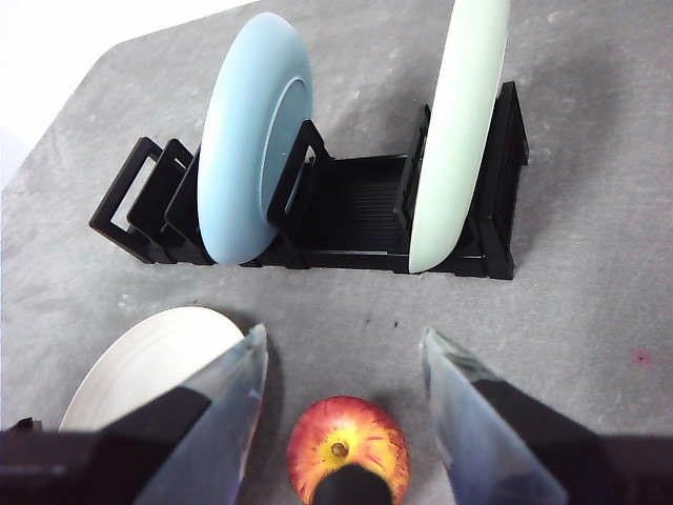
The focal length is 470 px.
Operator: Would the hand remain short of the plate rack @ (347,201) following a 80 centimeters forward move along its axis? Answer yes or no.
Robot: no
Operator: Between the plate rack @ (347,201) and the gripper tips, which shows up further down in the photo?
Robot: the gripper tips
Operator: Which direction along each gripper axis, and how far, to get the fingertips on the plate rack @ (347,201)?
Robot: right by 0.3 centimeters / down by 4.7 centimeters / forward by 32.3 centimeters
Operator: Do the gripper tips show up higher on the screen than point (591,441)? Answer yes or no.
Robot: yes
